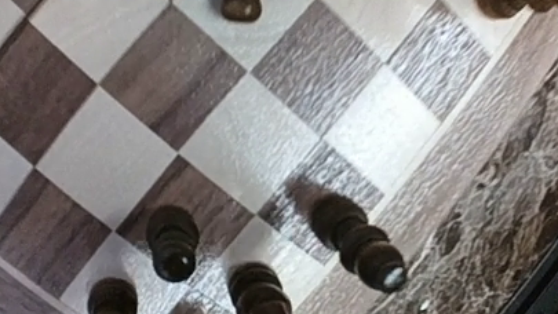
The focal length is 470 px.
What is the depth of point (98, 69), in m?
0.122
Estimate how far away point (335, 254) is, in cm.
14.9
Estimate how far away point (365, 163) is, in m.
0.148
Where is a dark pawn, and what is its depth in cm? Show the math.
Pixel: (339, 222)
Edge pixels: (342, 263), (377, 228)
Size in the image = sqrt((377 - 342)^2 + (263 - 228)^2) = 49 px
Actual size ≈ 1.3 cm
Depth = focal length * actual size / size in the image = 470 * 1.3 / 49 = 12.5 cm
